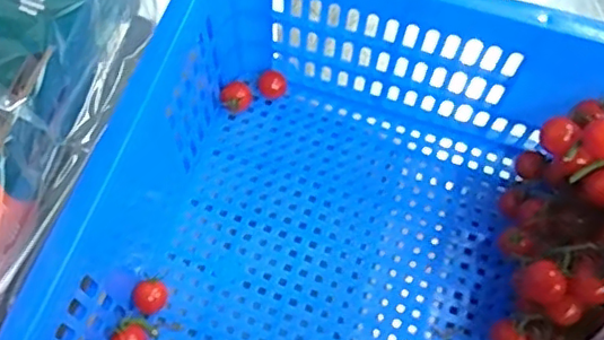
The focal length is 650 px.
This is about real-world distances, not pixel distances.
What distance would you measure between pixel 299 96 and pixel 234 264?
16.3 centimetres

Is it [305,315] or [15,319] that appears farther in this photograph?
[305,315]

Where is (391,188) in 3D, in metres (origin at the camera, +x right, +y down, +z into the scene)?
(0.075, 0.015, 0.569)

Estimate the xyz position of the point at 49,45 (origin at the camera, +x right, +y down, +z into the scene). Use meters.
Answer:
(-0.144, -0.071, 0.356)

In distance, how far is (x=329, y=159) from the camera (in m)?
0.571

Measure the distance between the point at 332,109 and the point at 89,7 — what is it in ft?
0.854

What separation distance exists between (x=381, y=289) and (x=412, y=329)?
0.038m

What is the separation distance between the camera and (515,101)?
51.5 cm

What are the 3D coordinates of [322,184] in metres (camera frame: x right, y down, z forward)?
(0.017, 0.012, 0.563)

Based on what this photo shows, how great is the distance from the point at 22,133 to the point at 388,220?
31.5 cm

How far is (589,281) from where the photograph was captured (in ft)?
1.519

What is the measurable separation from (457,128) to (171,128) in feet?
0.810

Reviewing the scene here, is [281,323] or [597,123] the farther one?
[281,323]

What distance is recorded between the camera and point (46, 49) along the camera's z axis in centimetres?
35.5

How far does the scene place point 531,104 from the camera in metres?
0.513

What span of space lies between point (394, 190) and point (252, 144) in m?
0.128

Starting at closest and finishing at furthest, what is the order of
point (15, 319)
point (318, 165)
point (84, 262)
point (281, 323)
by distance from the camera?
point (15, 319)
point (84, 262)
point (281, 323)
point (318, 165)

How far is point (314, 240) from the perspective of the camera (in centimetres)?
54.6

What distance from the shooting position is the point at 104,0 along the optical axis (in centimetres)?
41.3

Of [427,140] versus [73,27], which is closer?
[73,27]

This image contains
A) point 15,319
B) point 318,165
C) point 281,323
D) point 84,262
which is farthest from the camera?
point 318,165

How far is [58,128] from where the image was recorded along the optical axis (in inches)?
15.38

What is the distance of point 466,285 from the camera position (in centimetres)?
53.2
